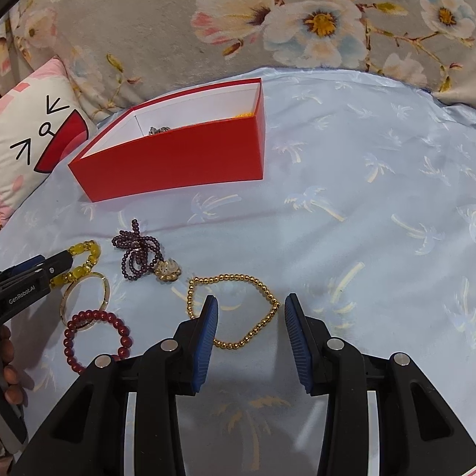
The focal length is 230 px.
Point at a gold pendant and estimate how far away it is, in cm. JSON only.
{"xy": [167, 270], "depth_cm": 15.5}
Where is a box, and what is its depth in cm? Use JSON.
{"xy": [207, 146], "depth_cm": 18.4}
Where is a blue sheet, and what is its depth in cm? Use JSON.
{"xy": [394, 209], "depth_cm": 16.8}
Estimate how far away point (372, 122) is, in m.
0.273
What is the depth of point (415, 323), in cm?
11.0
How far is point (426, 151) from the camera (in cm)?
22.4
